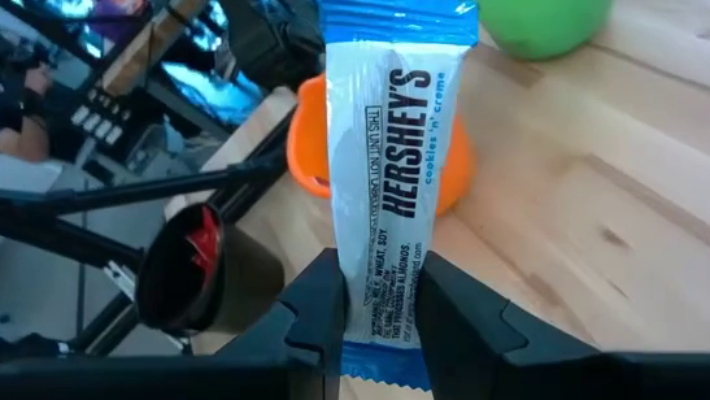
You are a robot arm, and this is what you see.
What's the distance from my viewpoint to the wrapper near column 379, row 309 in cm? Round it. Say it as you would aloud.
Nine centimetres
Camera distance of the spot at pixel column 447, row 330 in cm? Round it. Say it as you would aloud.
Eight centimetres
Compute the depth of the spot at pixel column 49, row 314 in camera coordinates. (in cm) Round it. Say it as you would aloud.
Two hundred ninety-six centimetres
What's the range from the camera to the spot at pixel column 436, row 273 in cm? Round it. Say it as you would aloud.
Nine centimetres
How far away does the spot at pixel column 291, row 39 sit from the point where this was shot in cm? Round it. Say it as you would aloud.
Fifty centimetres
